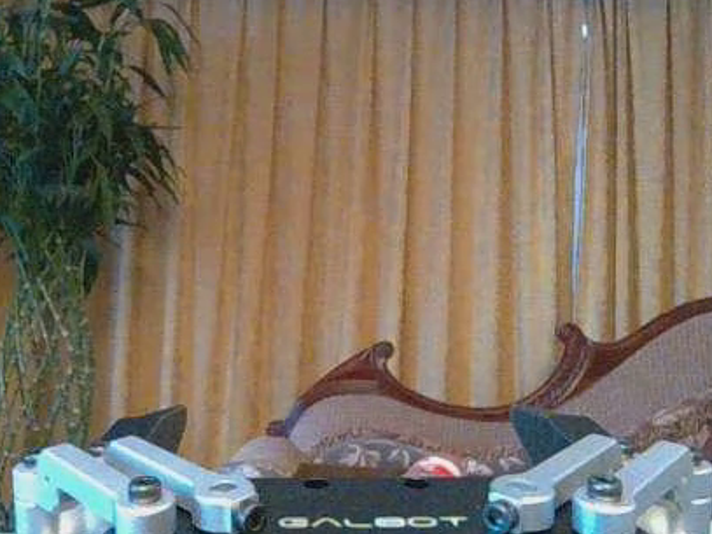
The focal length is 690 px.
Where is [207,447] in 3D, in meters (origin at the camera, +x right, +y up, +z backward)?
(-0.573, -0.693, -2.624)

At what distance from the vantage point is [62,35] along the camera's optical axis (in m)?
2.092

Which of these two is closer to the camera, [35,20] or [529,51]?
[35,20]

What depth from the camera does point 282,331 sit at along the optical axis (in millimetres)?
2625

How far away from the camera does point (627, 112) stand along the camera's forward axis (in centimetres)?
263.4

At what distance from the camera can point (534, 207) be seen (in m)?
2.591

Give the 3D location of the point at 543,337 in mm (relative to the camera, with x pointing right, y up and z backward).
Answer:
(677, -254, -2542)

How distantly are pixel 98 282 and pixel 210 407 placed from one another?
648 mm

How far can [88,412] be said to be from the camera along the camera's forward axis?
2088 millimetres

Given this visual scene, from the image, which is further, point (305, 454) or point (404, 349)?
point (404, 349)

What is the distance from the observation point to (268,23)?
267.3 centimetres

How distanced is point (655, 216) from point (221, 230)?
1.630 meters

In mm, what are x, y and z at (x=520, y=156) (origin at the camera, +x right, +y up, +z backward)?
(614, 414, -2613)

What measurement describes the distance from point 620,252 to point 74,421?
1988 mm

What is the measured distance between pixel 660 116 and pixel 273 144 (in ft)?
4.784

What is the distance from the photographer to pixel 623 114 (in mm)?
2627

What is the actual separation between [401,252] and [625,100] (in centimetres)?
101.9

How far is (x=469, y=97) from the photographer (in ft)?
8.631

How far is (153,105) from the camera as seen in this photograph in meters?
2.675

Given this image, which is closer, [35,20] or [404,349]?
[35,20]

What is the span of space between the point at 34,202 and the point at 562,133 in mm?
1852
